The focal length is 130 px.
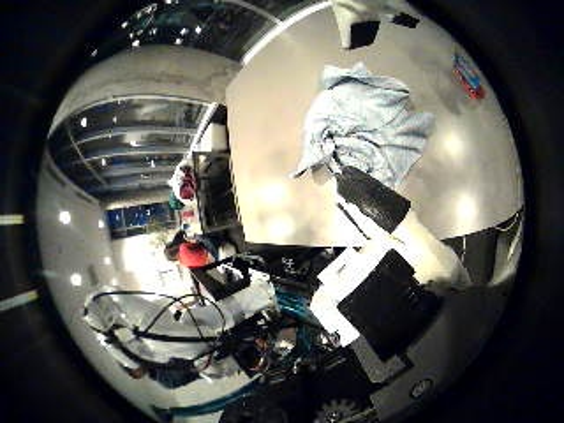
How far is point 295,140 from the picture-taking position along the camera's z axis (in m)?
0.369

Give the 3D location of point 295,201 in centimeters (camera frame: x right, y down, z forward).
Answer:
(4.3, -2.0, 39.5)

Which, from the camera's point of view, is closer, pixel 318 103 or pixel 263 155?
pixel 318 103

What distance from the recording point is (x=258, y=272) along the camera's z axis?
1.528 feet

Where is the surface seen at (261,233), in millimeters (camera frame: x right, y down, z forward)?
(-75, 100, 520)

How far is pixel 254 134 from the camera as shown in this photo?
0.495 m

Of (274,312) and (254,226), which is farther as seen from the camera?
(254,226)

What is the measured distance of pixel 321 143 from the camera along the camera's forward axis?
10.21 inches

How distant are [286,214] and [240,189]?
289 millimetres

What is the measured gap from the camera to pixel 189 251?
1548 millimetres

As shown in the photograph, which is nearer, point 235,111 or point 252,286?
point 252,286

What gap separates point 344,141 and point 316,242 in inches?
10.20

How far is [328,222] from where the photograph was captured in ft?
1.075

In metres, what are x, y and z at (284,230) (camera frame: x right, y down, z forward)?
(0.013, 0.071, 0.434)

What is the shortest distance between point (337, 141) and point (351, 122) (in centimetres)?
4.9

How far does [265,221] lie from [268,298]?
0.929 ft

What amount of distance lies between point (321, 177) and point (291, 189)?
10.4 centimetres

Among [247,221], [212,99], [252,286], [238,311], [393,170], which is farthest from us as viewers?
[212,99]

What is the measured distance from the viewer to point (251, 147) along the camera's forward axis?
20.34 inches

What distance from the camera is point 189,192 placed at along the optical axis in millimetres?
1325

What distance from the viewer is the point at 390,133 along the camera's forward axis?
178 mm

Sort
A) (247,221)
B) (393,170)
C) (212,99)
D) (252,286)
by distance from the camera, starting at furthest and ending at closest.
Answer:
(212,99)
(247,221)
(252,286)
(393,170)

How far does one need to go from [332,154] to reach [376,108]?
148 millimetres
